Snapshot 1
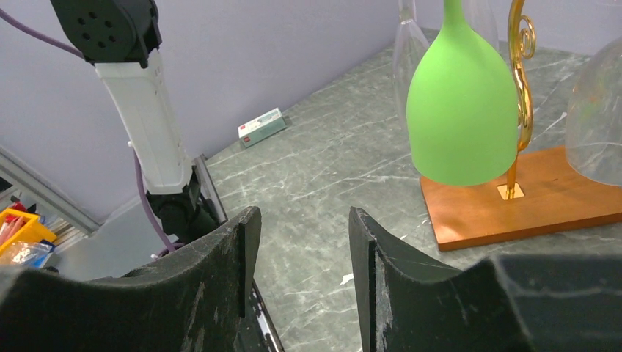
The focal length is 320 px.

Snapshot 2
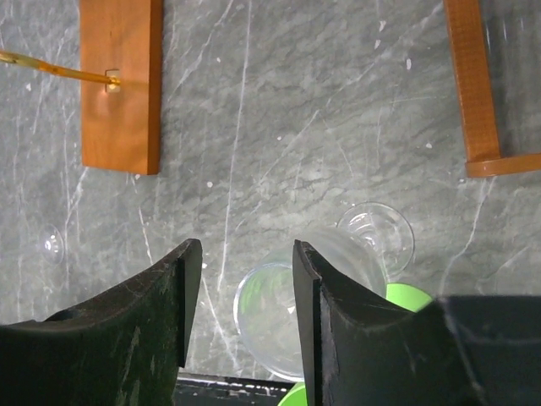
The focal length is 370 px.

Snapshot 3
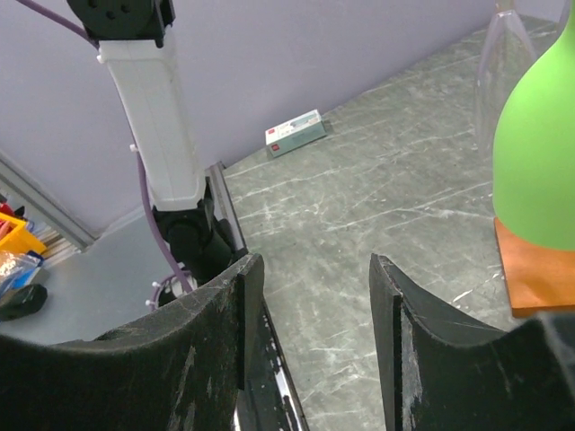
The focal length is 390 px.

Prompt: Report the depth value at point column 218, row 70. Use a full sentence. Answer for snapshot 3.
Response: Along the camera's viewing axis, point column 218, row 70 is 0.714 m out.

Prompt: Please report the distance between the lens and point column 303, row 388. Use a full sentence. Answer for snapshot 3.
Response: Point column 303, row 388 appears at a camera distance of 0.411 m.

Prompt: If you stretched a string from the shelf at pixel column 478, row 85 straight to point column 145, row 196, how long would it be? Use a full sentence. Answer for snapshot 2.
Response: The direct distance between the shelf at pixel column 478, row 85 and point column 145, row 196 works out to 0.364 m.

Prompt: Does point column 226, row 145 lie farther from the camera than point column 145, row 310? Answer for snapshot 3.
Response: yes

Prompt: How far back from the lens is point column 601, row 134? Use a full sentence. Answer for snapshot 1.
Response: Point column 601, row 134 sits 0.214 m from the camera.

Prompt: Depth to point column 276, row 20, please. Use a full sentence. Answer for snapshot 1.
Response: Looking through the camera, point column 276, row 20 is about 0.733 m away.

